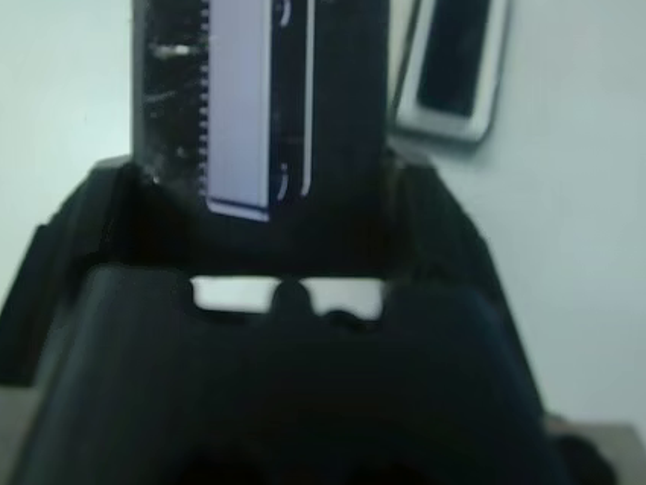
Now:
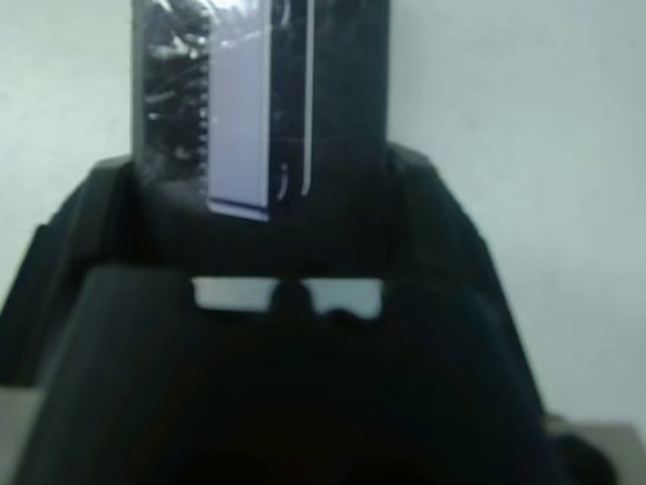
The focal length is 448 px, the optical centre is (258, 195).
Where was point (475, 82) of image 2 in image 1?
[591, 111]
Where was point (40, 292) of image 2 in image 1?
on the gripper
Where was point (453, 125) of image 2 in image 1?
[573, 138]
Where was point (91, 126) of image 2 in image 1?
hidden
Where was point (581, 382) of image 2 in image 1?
out of view
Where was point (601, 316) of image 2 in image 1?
out of view
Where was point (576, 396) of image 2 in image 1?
out of view
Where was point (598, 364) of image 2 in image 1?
out of view
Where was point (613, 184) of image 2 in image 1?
out of view
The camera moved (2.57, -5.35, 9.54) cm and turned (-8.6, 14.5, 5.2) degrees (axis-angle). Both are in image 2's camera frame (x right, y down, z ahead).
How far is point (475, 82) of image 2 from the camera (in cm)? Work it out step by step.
In image 1: (591, 111)
Lens distortion: small
Without the rotation = (591, 111) rotated by (8.6, -14.5, -5.2) degrees = (439, 33)
Disparity in y = 33 - 82 = -49 px
Pixels from centre = 33 - 195 = -162 px
Depth = (focal length * move down - pixels from centre * move ahead) / disparity = (448 * (-5.35) - (-162) * 9.54) / (-49) = (-2396.8 - (-1545.48)) / (-49) = -851.32 / (-49) = 17.4 cm
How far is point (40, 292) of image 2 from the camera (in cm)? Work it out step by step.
In image 1: it moves with the camera, so can't triangulate
Depth by eye ≈ 7.1 cm
